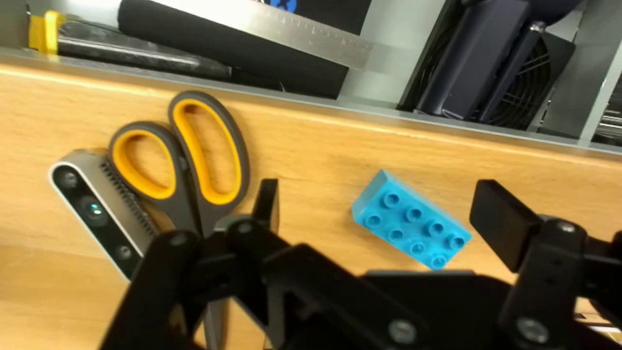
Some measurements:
(1) will need to grip the blue block, how wide is it
(A) 0.035 m
(B) 0.065 m
Solution: (A) 0.035 m
(2) Estimate depth: the scissors.
(A) 0.218 m
(B) 0.123 m
(C) 0.387 m
Solution: (A) 0.218 m
(3) The blue block, length end to end?
(A) 0.047 m
(B) 0.071 m
Solution: (B) 0.071 m
